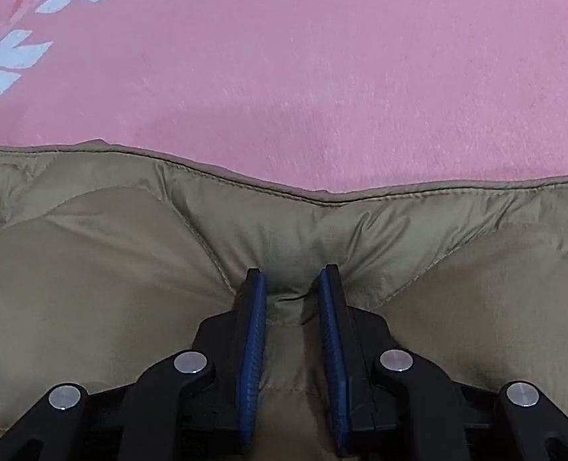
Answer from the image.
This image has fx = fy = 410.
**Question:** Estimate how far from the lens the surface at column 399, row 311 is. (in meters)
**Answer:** 0.107 m

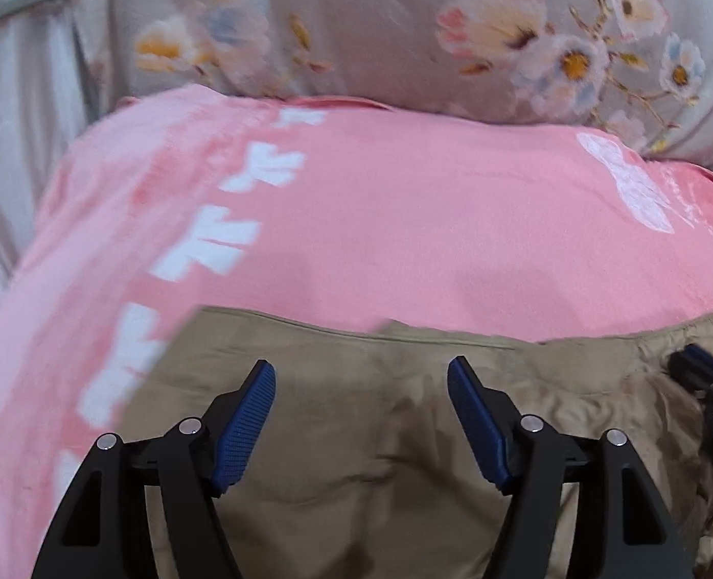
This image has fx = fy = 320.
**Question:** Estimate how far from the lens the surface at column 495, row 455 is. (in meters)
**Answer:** 0.068 m

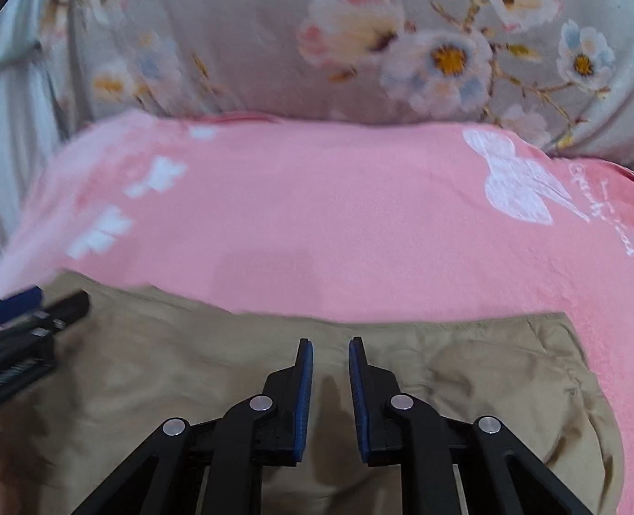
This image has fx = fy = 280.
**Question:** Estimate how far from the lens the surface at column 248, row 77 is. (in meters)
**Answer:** 0.477 m

